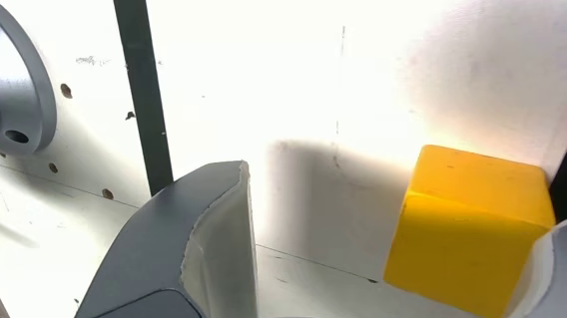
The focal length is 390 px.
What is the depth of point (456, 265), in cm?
12.5
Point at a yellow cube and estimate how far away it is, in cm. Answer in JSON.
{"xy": [466, 229], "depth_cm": 11.8}
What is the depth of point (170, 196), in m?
0.102
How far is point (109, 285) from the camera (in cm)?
7.8
